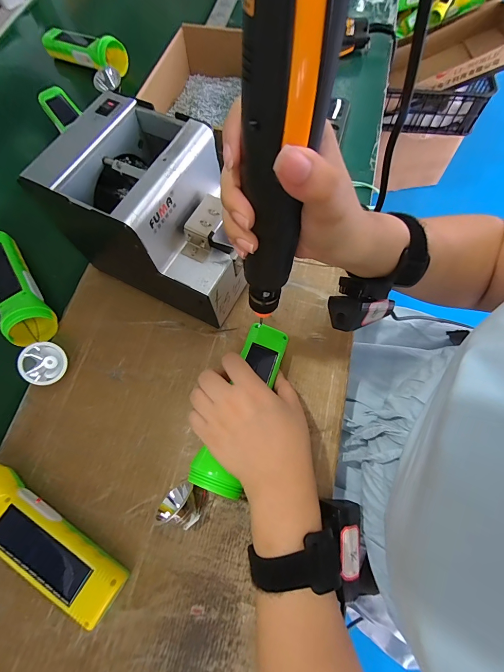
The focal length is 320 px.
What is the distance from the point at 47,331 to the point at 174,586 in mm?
303

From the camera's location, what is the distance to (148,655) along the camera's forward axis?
0.871 ft

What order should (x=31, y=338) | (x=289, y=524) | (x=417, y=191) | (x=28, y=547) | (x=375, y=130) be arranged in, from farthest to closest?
1. (x=417, y=191)
2. (x=375, y=130)
3. (x=31, y=338)
4. (x=28, y=547)
5. (x=289, y=524)

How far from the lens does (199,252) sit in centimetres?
31.1

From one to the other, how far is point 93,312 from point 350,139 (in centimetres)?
42.8

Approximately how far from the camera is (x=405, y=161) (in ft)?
3.93

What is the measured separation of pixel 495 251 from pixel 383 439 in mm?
199

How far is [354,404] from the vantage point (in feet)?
1.24

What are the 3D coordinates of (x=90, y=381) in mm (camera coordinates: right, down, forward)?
(-178, 50, 353)

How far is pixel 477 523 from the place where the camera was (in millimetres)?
154

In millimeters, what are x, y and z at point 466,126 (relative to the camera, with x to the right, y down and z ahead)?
(687, -672, 1026)

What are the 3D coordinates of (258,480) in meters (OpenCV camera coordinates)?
(0.005, 0.110, 0.242)

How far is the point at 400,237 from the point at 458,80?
1.12 meters

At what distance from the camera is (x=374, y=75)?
0.53m

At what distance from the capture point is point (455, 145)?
112.6 centimetres

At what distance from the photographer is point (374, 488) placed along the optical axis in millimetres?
281

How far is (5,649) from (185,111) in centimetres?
64.7

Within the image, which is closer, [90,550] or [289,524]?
[289,524]

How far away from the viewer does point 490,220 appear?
1.007 feet

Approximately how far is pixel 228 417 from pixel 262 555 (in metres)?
0.10

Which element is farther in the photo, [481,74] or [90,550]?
[481,74]

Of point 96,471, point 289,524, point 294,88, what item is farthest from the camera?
point 96,471
